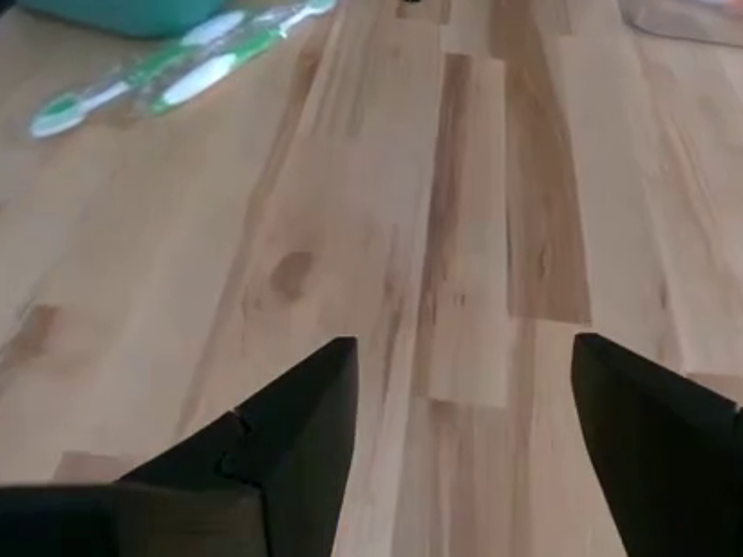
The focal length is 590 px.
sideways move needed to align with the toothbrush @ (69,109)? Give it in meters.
left: 0.219 metres
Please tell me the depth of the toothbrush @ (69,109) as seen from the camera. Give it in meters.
0.344 metres
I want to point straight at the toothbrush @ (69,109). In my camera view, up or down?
up
